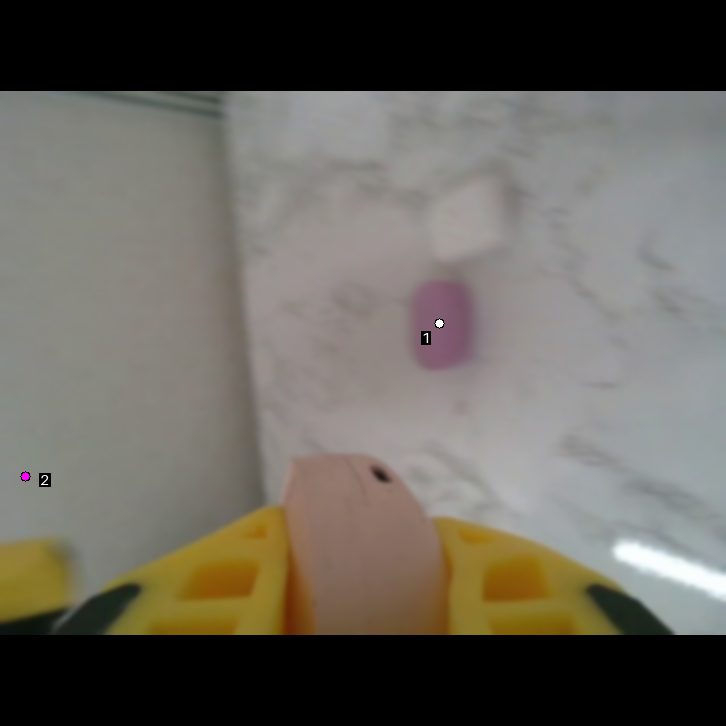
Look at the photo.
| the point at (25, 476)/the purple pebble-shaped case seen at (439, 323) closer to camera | the purple pebble-shaped case seen at (439, 323) |
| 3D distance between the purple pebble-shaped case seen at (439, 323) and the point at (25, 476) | 620 millimeters |
